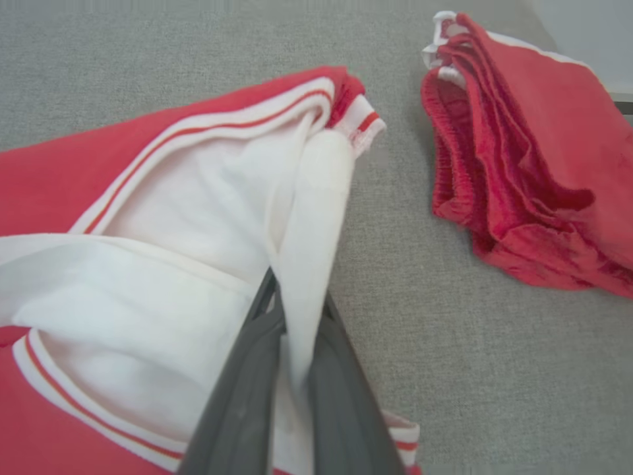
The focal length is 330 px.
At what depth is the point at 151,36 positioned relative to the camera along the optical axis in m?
0.239

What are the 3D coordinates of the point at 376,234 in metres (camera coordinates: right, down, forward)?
(0.033, -0.002, 0.184)

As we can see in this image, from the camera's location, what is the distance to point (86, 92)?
20.8cm

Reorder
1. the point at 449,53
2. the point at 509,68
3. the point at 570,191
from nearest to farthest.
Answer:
the point at 570,191
the point at 509,68
the point at 449,53

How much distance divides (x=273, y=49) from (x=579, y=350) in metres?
0.273

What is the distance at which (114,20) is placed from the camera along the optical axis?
247mm

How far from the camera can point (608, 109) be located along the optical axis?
20.3cm

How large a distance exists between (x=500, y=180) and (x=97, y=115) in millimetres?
232

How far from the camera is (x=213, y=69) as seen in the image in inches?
8.93

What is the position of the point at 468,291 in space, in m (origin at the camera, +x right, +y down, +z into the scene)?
(0.083, 0.029, 0.178)

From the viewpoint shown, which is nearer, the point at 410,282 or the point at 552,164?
the point at 552,164

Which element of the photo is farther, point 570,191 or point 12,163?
point 12,163

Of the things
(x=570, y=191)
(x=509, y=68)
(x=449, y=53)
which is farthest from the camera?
(x=449, y=53)

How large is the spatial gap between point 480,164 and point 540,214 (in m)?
0.038

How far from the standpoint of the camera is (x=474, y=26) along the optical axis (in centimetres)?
17.6

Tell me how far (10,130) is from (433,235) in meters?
0.261

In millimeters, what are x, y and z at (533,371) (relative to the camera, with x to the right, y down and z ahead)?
(112, 69, 165)

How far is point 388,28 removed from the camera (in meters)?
0.272

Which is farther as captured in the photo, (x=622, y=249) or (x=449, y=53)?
(x=449, y=53)

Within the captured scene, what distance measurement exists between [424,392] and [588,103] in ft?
0.604

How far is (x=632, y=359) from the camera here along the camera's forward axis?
173mm

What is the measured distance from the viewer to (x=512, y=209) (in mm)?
156

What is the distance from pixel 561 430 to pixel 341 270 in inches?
5.37
